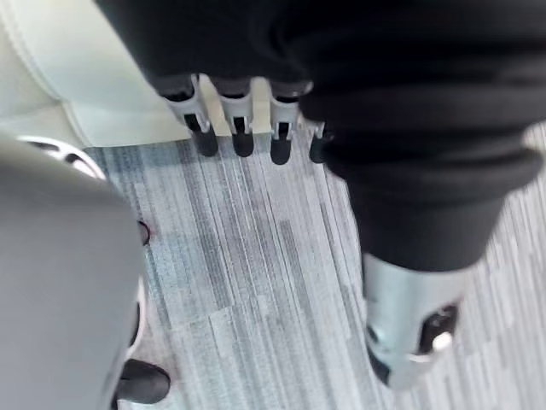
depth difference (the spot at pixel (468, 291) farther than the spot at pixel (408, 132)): 72 cm
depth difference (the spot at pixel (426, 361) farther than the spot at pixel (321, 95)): 3 cm
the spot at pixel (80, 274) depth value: 9 cm
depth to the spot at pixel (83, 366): 9 cm
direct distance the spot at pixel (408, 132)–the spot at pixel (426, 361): 9 cm
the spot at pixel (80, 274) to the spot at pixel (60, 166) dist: 4 cm
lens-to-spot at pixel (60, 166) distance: 9 cm
